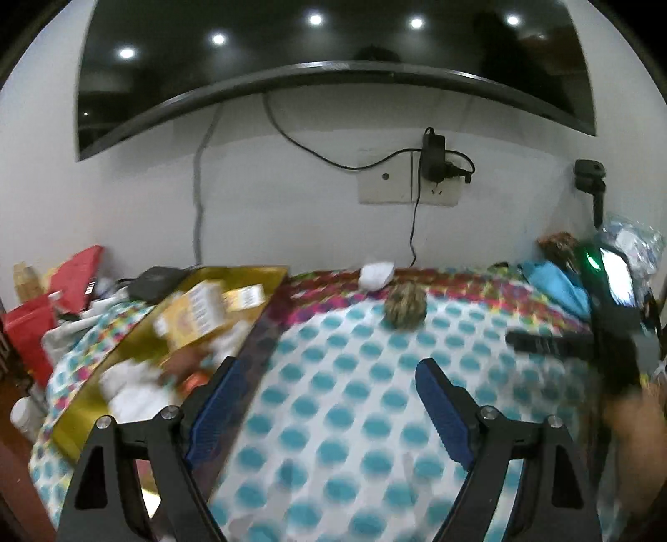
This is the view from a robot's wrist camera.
1. By how much does the camera's distance to the point at x=215, y=194 exceed its distance to the point at x=442, y=384? Round it.
Around 31 centimetres
2. Need depth of the point at x=487, y=249 from the camera. Round it.
Around 42 centimetres
3. How far back from the lens is the point at x=522, y=376? Round it.
Around 21 centimetres
4. Which one is less deep in the scene, the point at x=304, y=115 or the point at x=166, y=448?
The point at x=166, y=448
5. Distance from camera to the point at x=435, y=162: does it exceed 20 centimetres?
Yes
6. Estimate how far the point at x=487, y=249 lies from the point at x=442, y=384 in the physical scene. Round it.
Around 44 centimetres
